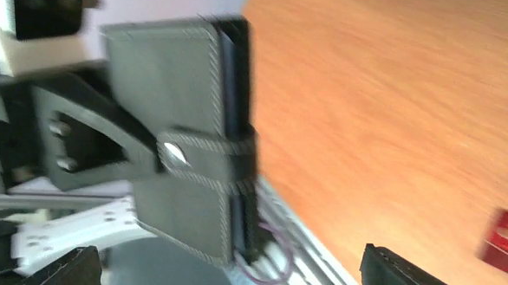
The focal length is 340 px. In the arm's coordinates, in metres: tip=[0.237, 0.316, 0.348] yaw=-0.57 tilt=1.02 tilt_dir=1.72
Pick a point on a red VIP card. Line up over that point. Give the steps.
Red VIP card: pixel (495, 254)
Spot straight below the gripper: (494, 239)
Offset right in the picture ≈ -0.001 m
Offset up in the picture ≈ -0.013 m
Picture right, in the arm's axes = (cos(yaw), sin(yaw)) = (cos(-0.57), sin(-0.57)) = (0.842, -0.540)
Picture up, in the arm's axes = (-sin(yaw), cos(yaw)) = (0.540, 0.842)
Move = offset right · picture right + offset up · picture up = -0.001 · (0.842, -0.540) + (-0.013) · (0.540, 0.842) = (-0.008, -0.010) m
Target = tip + move = (0.237, 0.316) + (-0.008, -0.010) = (0.229, 0.306) m
Distance to move = √((-0.008)² + (-0.010)²) = 0.013 m
Lined up before moving (within 0.02 m)? 0.013 < 0.02, so yes
